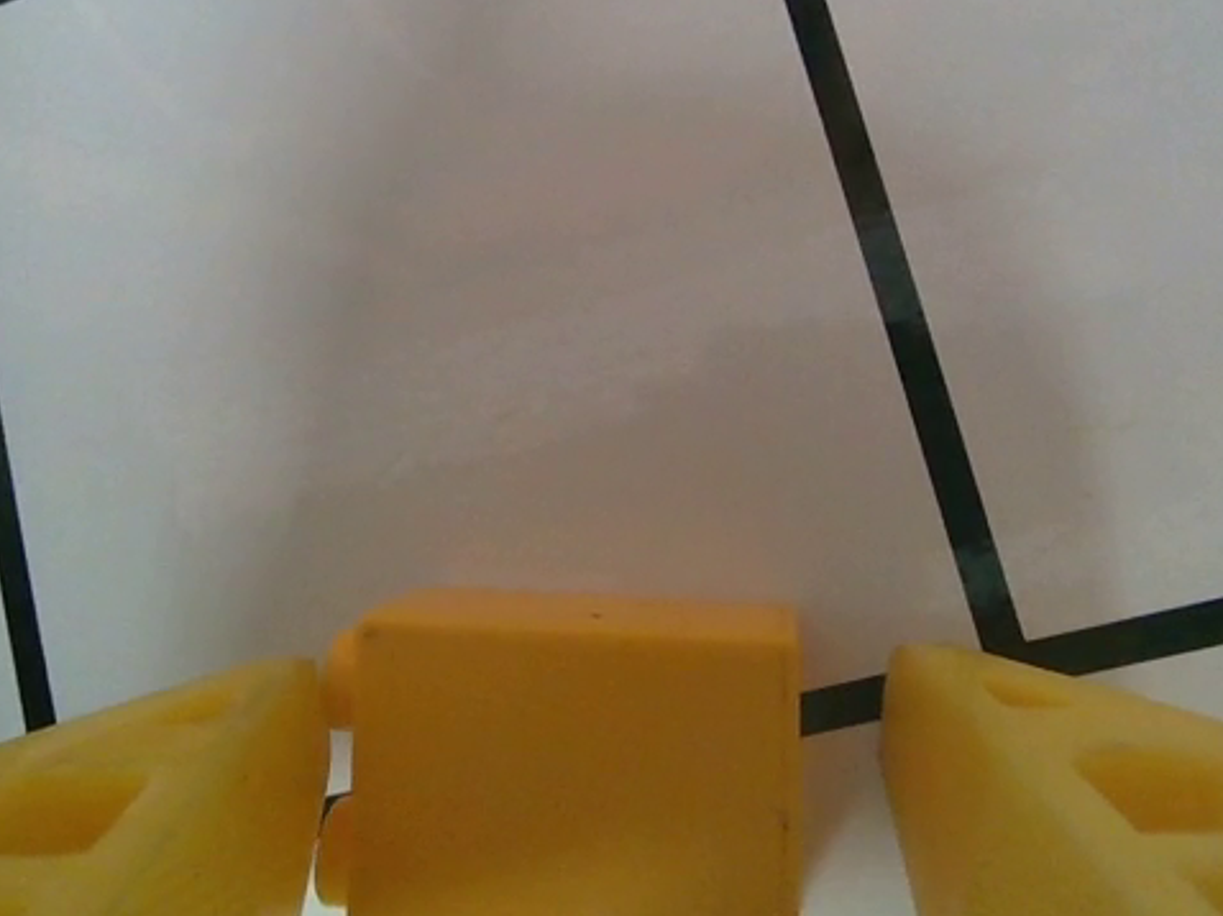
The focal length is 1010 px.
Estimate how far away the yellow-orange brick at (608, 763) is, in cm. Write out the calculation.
True span: about 3.5 cm
Edges: (354, 763), (799, 763)
Span in the image = 799 - 354 = 445 px
Distance from the camera = focal length * true span / span in the image = 1010 * 3.5 / 445 = 7.9 cm
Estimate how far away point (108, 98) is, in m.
0.115
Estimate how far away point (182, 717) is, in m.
0.078
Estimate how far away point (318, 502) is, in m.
0.106
